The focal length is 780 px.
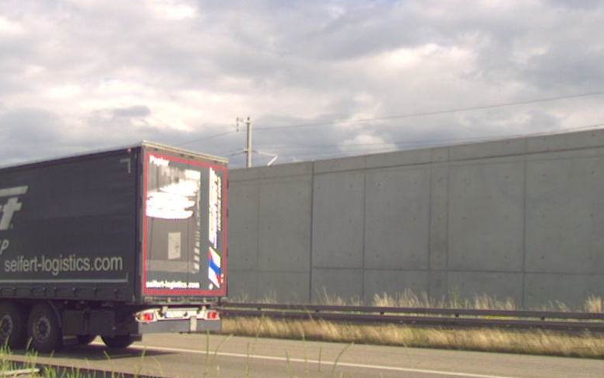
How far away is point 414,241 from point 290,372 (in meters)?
14.2

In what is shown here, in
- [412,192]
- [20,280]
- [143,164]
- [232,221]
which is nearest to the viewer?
[232,221]

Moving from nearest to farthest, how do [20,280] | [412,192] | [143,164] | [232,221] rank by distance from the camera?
[232,221] < [143,164] < [20,280] < [412,192]

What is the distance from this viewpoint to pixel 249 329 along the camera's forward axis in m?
13.3

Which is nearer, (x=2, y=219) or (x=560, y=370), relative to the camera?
(x=560, y=370)

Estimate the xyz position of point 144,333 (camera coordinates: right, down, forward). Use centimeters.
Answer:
(-285, 253, 1366)

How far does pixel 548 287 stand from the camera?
24.3m

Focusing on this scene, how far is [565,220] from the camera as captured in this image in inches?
956

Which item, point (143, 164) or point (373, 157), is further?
point (373, 157)

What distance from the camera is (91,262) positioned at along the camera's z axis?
1450cm

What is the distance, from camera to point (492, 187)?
83.7 ft

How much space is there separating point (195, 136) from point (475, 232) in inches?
568

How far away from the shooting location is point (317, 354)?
16963 millimetres

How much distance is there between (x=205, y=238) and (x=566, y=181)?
14660mm

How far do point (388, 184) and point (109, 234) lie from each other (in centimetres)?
1459

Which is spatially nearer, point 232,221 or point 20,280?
point 232,221

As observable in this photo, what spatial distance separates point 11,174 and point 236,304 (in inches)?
269

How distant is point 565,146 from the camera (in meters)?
24.5

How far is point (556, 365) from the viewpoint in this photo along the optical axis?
50.2 feet

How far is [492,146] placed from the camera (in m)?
25.6

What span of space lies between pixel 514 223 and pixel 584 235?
6.54ft

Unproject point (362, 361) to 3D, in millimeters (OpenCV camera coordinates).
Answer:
(1166, 3291, 15440)

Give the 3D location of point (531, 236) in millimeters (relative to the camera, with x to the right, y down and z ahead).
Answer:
(6774, 1447, 24710)
